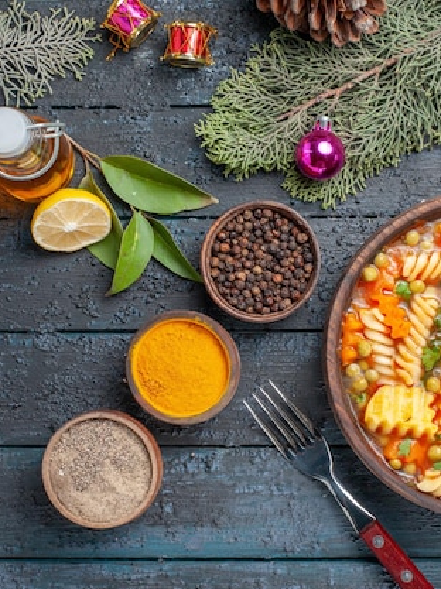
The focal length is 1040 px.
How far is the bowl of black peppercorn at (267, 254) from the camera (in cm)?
73.9
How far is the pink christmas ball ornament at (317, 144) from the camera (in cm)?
72.8
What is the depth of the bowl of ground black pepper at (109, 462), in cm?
73.4
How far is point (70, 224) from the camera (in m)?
0.740
